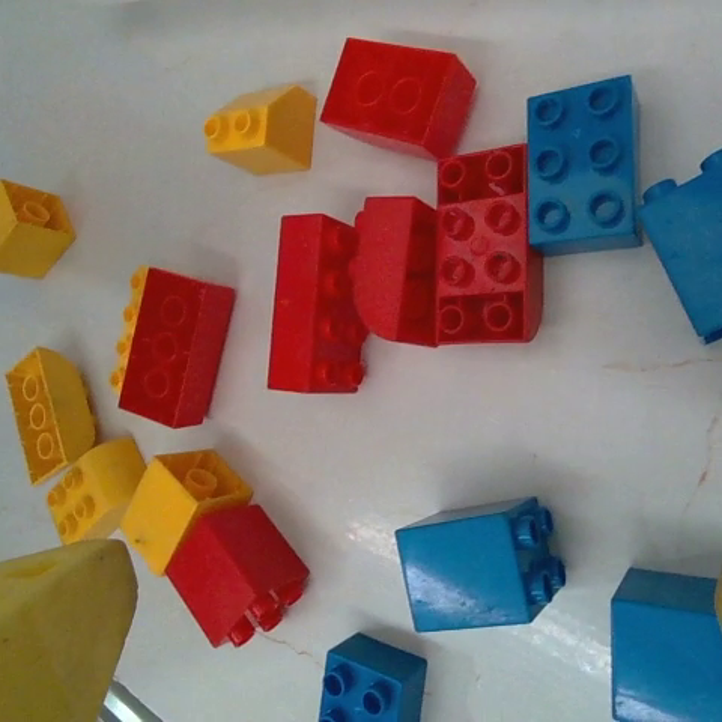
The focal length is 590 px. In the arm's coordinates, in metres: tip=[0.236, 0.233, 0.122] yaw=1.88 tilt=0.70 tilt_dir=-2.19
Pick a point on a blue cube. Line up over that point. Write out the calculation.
Blue cube: at (482, 564)
Going straight down, the gripper lands at: (577, 488)
Offset right in the picture ≈ -0.021 m
Offset up in the picture ≈ -0.020 m
Picture right, in the arm's axes = (cos(yaw), sin(yaw)) = (cos(1.88), sin(1.88)) = (-0.304, 0.953)
Picture up, in the arm's axes = (-sin(yaw), cos(yaw)) = (-0.953, -0.304)
Move = offset right × picture right + offset up × picture up = -0.021 × (-0.304, 0.953) + (-0.020) × (-0.953, -0.304) = (0.025, -0.014) m
New position = tip + move = (0.236, 0.233) + (0.025, -0.014) = (0.261, 0.219) m
Length of the move = √(0.025² + (-0.014)²) = 0.029 m
Lined up already (within 0.02 m)? 0.029 ≥ 0.02, so no
